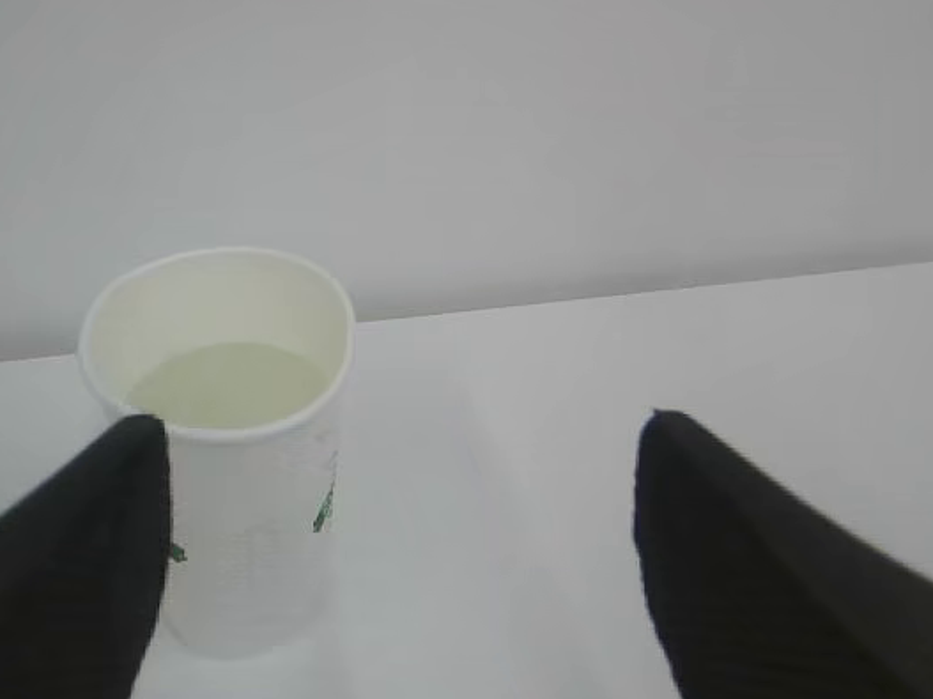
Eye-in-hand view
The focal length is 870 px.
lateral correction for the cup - 39 mm left
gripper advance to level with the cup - 97 mm
